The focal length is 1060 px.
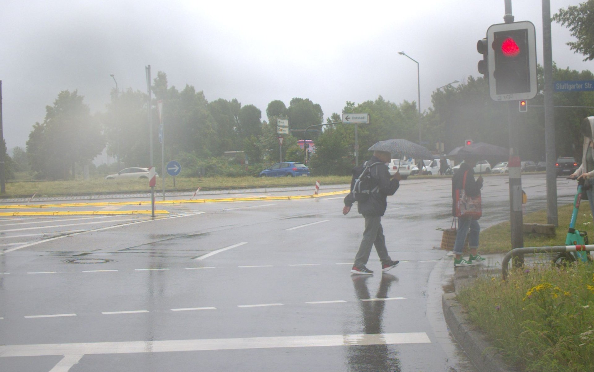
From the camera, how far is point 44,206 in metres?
31.4

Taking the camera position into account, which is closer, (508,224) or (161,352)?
(161,352)

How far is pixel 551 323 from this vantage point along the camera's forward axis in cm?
674

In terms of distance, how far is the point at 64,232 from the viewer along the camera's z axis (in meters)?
21.0

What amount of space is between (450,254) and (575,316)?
316 inches

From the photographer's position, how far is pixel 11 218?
84.7 ft

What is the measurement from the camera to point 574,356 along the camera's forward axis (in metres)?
6.14

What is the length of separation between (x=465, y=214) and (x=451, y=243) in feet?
2.03

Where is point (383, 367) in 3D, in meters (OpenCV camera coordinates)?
(1.13, 2.37, 13.66)

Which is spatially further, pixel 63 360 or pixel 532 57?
pixel 532 57

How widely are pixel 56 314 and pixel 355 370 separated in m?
4.85

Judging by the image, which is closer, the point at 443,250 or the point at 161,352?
the point at 161,352

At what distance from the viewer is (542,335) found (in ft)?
21.1

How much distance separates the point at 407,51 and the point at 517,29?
37.1 metres

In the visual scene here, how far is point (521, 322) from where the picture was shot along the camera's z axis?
25.6 ft

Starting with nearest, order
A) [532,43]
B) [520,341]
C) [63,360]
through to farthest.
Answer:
[520,341], [63,360], [532,43]

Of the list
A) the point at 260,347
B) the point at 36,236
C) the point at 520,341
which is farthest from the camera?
the point at 36,236

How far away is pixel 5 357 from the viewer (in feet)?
26.8

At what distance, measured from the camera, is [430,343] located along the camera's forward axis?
8.96 metres

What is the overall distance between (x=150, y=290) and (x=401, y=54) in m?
27.1

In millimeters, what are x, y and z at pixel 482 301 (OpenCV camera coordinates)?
(1649, 1036, 9316)

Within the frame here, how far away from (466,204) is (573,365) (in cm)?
821

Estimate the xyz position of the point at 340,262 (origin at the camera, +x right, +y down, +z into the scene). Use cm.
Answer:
(219, 384, 5107)
